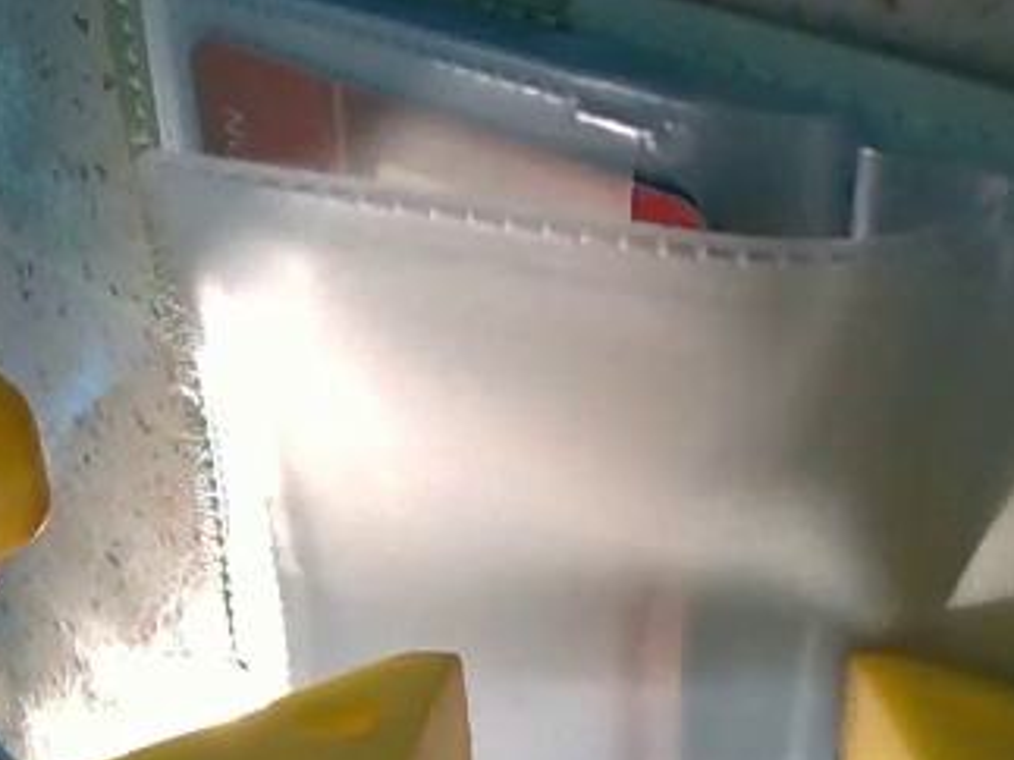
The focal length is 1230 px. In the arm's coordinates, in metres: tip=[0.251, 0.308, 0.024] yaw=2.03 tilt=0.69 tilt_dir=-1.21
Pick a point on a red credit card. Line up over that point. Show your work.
Red credit card: pixel (271, 111)
Spot straight below the gripper: (712, 661)
Offset right in the picture ≈ -0.042 m
Offset up in the picture ≈ 0.040 m
Picture right, in the arm's axes = (cos(yaw), sin(yaw)) = (cos(2.03), sin(2.03)) = (-0.443, 0.896)
Picture up, in the arm's axes = (-sin(yaw), cos(yaw)) = (-0.896, -0.443)
Move = offset right × picture right + offset up × picture up = -0.042 × (-0.443, 0.896) + 0.040 × (-0.896, -0.443) = (-0.017, -0.055) m
Goal = tip + move = (0.251, 0.308) + (-0.017, -0.055) = (0.234, 0.253) m
Distance to move = √((-0.017)² + (-0.055)²) = 0.058 m
Lined up to begin with (within 0.02 m)? 0.058 ≥ 0.02, so no
